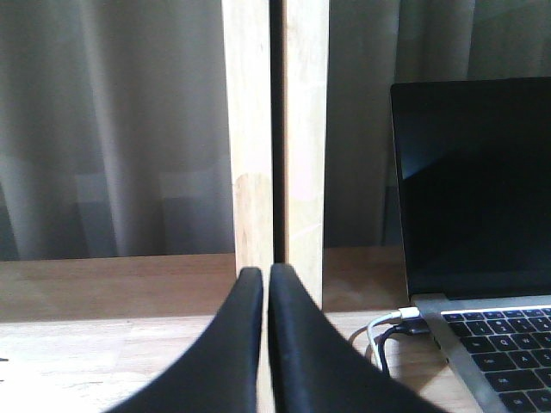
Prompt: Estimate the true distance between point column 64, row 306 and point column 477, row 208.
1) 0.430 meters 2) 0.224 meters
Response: 1

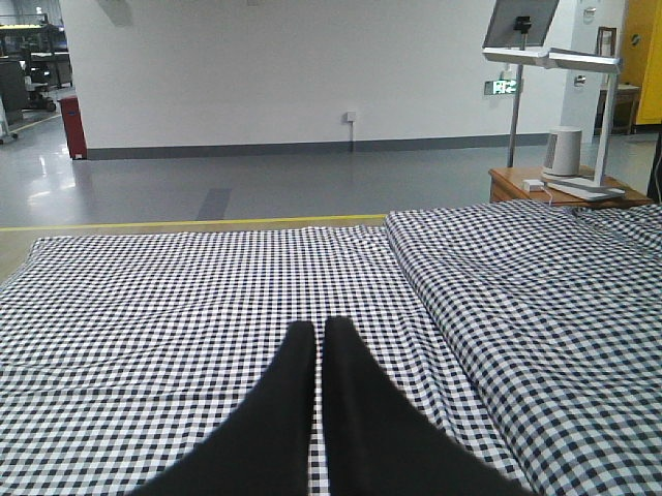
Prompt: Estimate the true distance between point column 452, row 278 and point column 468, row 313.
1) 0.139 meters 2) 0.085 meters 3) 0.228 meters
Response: 1

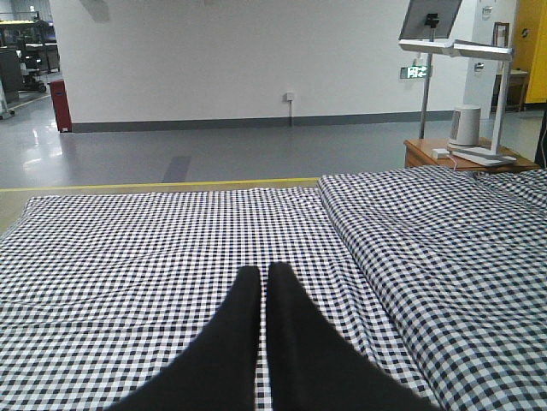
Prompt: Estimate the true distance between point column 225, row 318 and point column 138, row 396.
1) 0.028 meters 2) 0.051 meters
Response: 1

